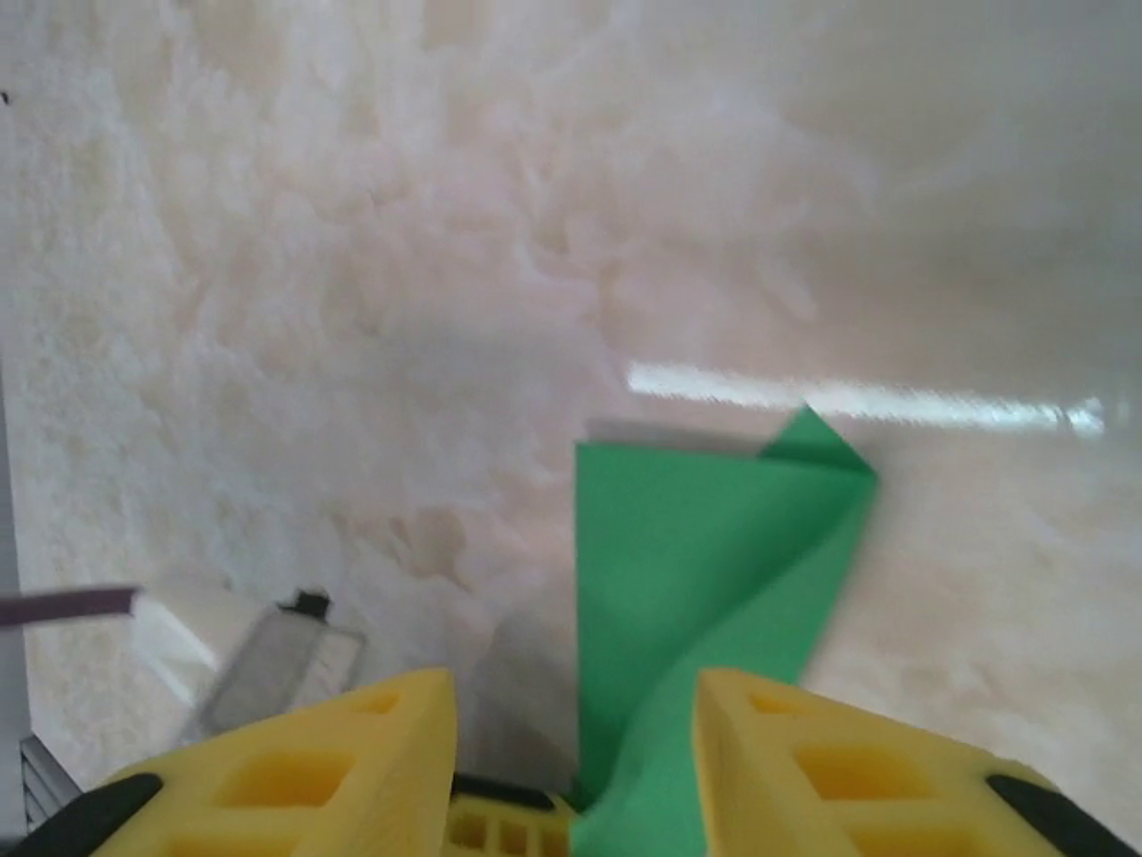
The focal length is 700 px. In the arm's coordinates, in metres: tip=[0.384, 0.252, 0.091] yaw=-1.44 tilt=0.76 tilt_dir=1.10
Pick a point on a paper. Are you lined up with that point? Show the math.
Paper: pixel (714, 554)
Spot straight below the gripper: (796, 579)
Offset right in the image ≈ -0.020 m
Offset up in the image ≈ 0.004 m
Image right, in the arm's axes = (cos(yaw), sin(yaw)) = (cos(-1.44), sin(-1.44)) = (0.130, -0.991)
Image up, in the arm's axes = (-sin(yaw), cos(yaw)) = (0.991, 0.130)
Move = offset right × image right + offset up × image up = -0.020 × (0.130, -0.991) + 0.004 × (0.991, 0.130) = (0.001, 0.020) m
Goal = tip + move = (0.384, 0.252) + (0.001, 0.020) = (0.385, 0.272) m
Distance to move = √(0.001² + 0.020²) = 0.02002 m
Lined up (within 0.02 m)? 0.02002 ≥ 0.02, so no
